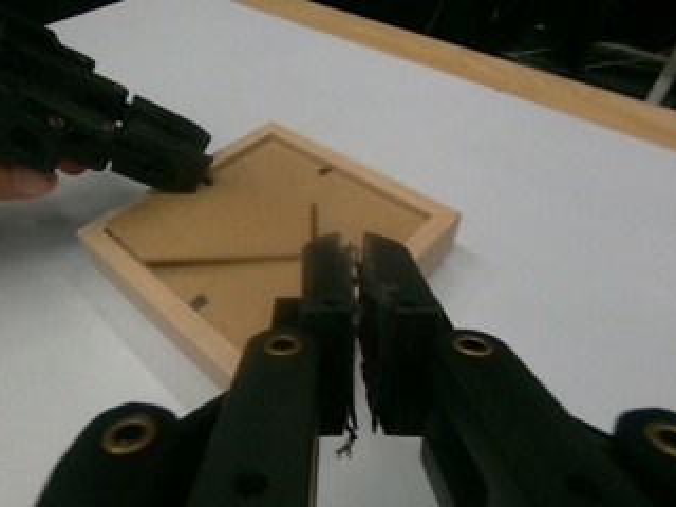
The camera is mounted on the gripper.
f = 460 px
closer one? point (x=212, y=106) / point (x=296, y=294)
Tell me briefly.
Pretty sure it's point (x=296, y=294).

Quick one: depth of point (x=615, y=235) in cm? Tell me briefly.
About 24.1 centimeters from the camera.

What is the depth value of point (x=639, y=51) in cm? Tell me briefly.
That's 162.3 centimeters.

What's the camera's distance to point (x=347, y=227) in cm? Tell me briefly.
20.2 centimeters from the camera.

I need to know: is point (x=332, y=379) over 20 centimeters from the camera?
no

